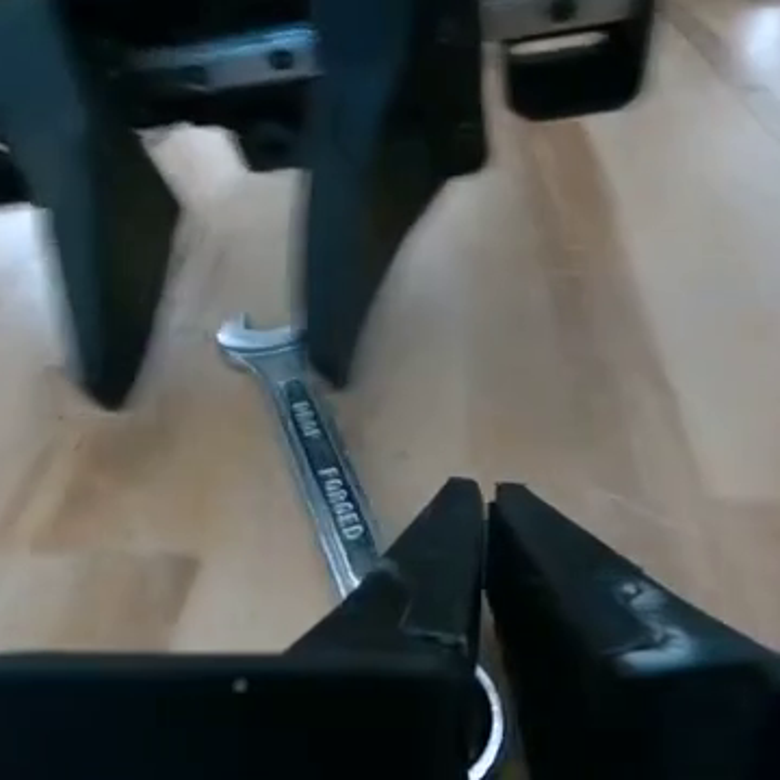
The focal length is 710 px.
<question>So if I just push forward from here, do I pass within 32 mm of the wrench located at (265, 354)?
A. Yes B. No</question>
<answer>B</answer>
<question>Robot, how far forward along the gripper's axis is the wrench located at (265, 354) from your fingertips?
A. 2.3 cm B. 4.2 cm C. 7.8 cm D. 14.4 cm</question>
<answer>C</answer>
